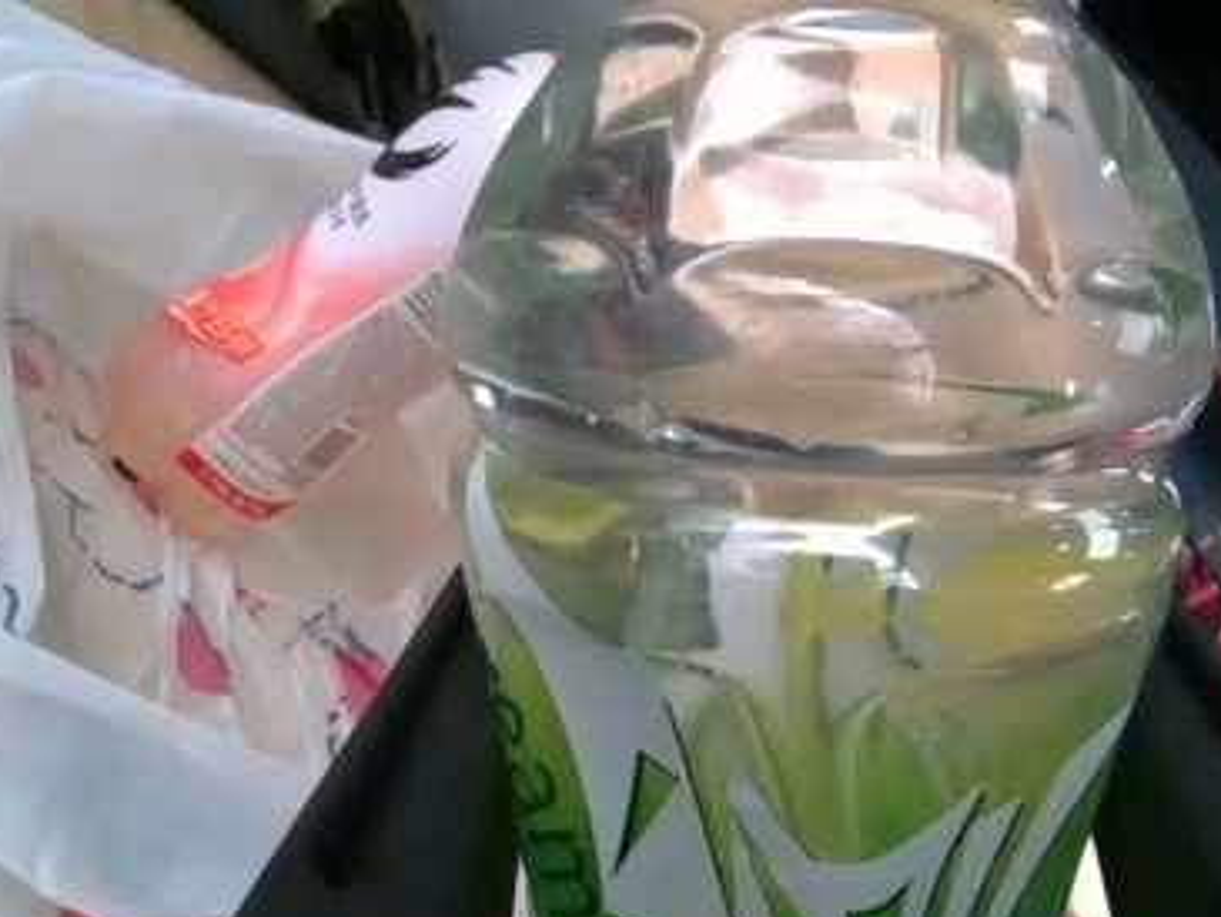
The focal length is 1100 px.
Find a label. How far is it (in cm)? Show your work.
Pixel: (292, 433)
Opposite edges: (299, 356), (363, 434)
Size in the image = √((363 − 299)² + (434 − 356)²) = 101 px
Actual size ≈ 2.8 cm
Distance = focal length × actual size ÷ size in the image = 1100 × 2.8 ÷ 101 = 30.5 cm
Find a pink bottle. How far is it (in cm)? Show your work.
Pixel: (269, 373)
Opposite edges: (308, 229), (430, 388)
Size in the image = √((430 − 308)² + (388 − 229)²) = 200 px
Actual size ≈ 5.3 cm
Distance = focal length × actual size ÷ size in the image = 1100 × 5.3 ÷ 200 = 29.1 cm
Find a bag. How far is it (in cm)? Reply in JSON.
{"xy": [51, 687], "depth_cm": 20.6}
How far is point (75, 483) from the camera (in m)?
0.299
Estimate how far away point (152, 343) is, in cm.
31.3
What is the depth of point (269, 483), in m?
0.323
